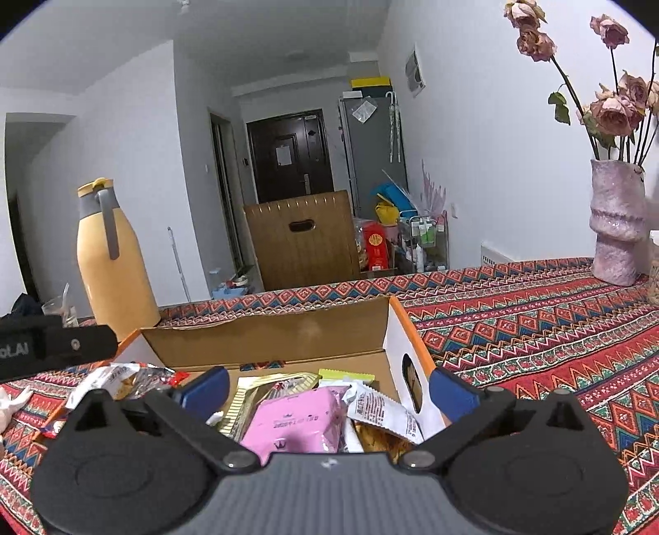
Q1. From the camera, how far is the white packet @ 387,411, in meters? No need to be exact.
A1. 0.2

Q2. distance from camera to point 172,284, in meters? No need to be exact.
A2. 2.7

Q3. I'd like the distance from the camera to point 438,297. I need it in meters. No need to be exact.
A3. 0.5

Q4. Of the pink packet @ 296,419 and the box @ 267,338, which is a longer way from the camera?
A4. box

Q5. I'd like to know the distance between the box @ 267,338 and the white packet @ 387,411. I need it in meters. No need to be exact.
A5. 0.2

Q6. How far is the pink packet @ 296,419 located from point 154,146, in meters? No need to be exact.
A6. 3.0

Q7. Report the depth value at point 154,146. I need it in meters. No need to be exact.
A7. 2.2

